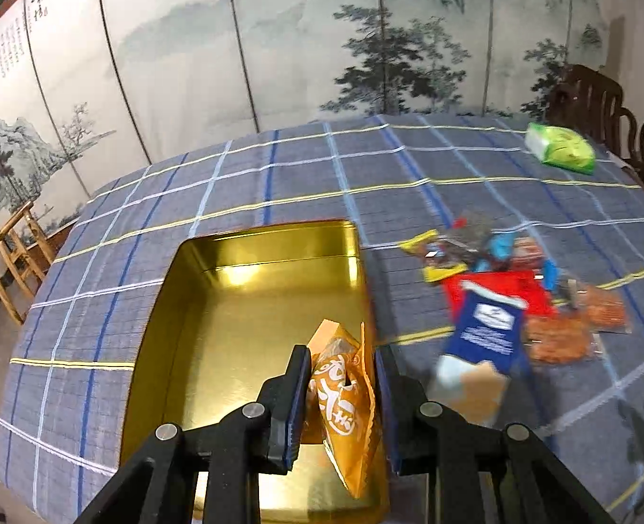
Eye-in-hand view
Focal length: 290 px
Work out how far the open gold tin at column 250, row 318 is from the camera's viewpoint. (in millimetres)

~257 mm.

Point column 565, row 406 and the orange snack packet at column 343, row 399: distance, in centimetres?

~21.1 cm.

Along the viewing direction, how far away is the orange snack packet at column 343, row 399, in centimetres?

~9.0 cm.

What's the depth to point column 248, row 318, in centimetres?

~25.7 cm.

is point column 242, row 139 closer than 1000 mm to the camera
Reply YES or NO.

YES.

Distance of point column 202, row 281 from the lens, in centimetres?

~29.1 cm.

